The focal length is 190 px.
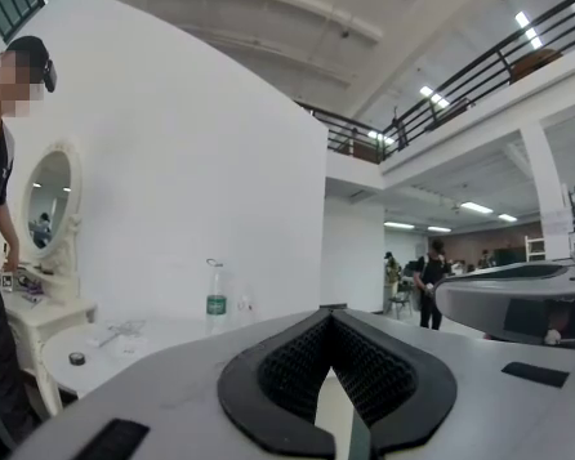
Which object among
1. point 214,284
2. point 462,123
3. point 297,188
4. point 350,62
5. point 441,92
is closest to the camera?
point 214,284

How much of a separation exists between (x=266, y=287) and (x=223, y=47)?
5.327 m

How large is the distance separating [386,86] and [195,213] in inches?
179.48

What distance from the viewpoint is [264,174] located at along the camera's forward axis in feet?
3.391

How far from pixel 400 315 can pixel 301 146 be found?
4.358 metres

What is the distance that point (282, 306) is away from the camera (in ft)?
3.253

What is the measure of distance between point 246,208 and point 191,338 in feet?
2.186

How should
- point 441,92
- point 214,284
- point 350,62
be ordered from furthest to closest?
point 350,62
point 441,92
point 214,284

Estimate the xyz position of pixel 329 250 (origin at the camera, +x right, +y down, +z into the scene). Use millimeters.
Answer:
(853, 433, 3925)

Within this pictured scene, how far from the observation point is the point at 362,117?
182.10 inches

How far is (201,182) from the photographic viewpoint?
92.8 centimetres

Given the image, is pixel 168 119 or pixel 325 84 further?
pixel 325 84

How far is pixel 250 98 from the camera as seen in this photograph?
3.482 feet

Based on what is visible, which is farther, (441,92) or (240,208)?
(441,92)

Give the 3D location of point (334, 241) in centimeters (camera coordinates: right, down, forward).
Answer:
(97.4, 25.1, 396.5)

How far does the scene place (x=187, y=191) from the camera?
0.906 m

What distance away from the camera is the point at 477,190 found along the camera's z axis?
2549 millimetres

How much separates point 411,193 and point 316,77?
3.796 metres

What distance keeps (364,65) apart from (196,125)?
4745mm

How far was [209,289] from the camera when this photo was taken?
0.865m

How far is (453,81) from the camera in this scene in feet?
5.384

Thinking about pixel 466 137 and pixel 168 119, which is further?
pixel 466 137

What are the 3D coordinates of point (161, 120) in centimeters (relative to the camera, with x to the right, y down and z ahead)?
(-71.2, -57.7, 92.0)
